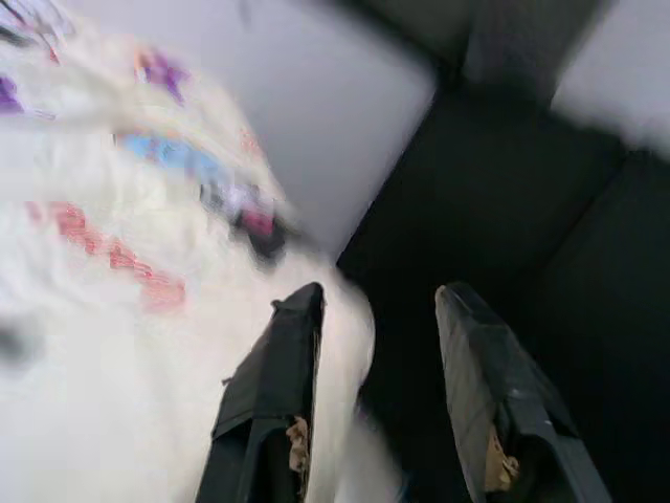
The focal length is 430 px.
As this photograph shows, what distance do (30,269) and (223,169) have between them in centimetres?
35.1

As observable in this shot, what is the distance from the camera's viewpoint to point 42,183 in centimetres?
32.3

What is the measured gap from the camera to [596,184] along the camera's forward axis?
773mm

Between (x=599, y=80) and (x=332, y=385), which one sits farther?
(x=599, y=80)

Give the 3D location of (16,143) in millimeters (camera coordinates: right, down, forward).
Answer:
(-268, -86, 356)

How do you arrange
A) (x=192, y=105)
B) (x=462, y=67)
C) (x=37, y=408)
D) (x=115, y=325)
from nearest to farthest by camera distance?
(x=37, y=408) < (x=115, y=325) < (x=192, y=105) < (x=462, y=67)

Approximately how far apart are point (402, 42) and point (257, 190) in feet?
2.062

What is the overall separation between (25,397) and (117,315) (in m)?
0.067

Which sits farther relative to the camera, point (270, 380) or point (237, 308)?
point (237, 308)

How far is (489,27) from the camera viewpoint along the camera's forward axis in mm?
953

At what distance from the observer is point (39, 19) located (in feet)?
2.119

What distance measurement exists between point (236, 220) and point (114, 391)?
0.852ft

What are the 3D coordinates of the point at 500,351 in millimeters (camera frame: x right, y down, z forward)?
(30, 19, 76)

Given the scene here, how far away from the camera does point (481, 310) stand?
0.090 m

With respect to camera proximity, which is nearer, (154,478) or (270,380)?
(270,380)

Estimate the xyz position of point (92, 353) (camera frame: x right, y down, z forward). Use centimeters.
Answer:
(-12.2, 5.5, 21.4)

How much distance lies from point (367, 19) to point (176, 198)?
0.710m

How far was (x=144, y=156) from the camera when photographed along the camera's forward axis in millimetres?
462

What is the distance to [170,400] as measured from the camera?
0.220 meters

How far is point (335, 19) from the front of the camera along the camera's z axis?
2.938ft

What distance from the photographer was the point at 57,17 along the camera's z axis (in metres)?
0.681

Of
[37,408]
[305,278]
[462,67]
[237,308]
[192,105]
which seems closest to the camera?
[37,408]

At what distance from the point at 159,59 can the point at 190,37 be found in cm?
8.0
